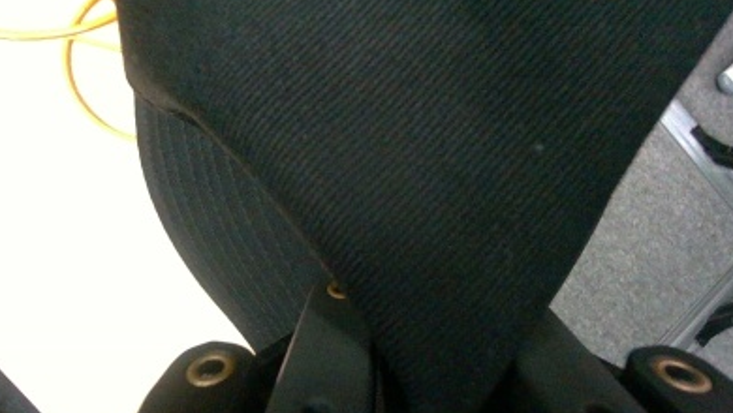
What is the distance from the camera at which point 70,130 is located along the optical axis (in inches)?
13.70

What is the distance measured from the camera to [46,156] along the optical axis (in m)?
0.343

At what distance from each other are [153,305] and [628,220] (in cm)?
120.7

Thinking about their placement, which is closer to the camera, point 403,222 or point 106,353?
point 403,222

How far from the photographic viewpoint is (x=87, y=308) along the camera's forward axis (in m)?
0.336

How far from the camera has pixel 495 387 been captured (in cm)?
6.8

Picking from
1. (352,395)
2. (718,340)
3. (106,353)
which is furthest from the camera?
(718,340)

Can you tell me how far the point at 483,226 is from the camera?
0.217 feet

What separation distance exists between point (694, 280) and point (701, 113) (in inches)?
19.11

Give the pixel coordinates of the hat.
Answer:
(412, 136)

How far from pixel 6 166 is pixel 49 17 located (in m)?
0.138

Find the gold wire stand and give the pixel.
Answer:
(81, 40)

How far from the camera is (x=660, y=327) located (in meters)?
1.120

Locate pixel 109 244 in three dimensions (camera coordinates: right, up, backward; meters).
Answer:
(-0.221, -0.033, -0.344)

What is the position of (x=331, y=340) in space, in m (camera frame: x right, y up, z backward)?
(-0.006, -0.023, -0.069)

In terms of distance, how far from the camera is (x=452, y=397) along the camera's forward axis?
68 mm

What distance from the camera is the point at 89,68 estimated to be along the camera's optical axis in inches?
14.00

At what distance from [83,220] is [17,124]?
0.329 feet

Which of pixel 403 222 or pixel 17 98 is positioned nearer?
pixel 403 222
